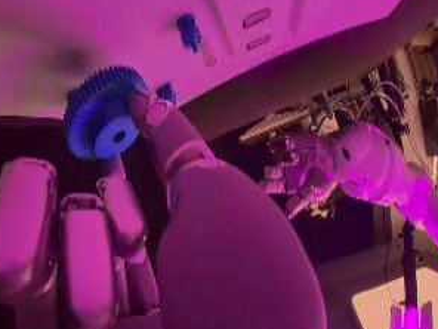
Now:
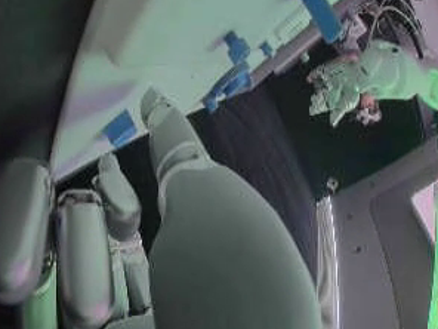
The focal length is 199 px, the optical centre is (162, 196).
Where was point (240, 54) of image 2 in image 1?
moved
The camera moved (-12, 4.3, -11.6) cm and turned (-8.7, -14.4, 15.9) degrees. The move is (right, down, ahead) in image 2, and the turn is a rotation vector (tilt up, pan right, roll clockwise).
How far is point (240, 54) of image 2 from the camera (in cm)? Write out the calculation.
Match in image 1: it moved, so can't triangulate
Depth by eye: about 9.8 cm
